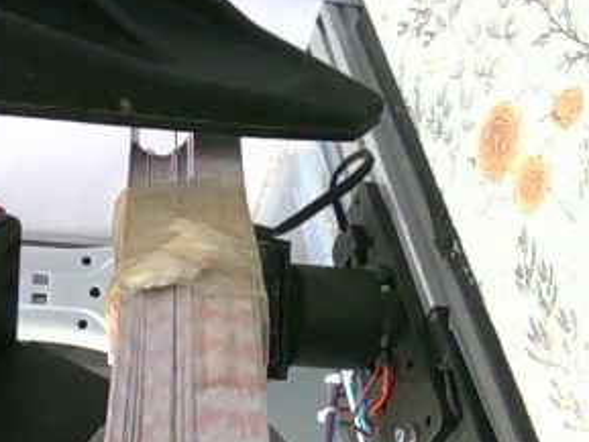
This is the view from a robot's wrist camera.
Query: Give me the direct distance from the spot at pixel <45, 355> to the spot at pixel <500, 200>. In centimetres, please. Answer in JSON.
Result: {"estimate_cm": 29.1}
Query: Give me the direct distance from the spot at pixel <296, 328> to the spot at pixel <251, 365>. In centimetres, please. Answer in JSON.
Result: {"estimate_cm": 40.8}
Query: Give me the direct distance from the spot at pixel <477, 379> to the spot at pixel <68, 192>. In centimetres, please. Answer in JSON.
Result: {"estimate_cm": 50.2}
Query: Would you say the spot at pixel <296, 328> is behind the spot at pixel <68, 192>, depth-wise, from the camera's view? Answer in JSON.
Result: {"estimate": false}
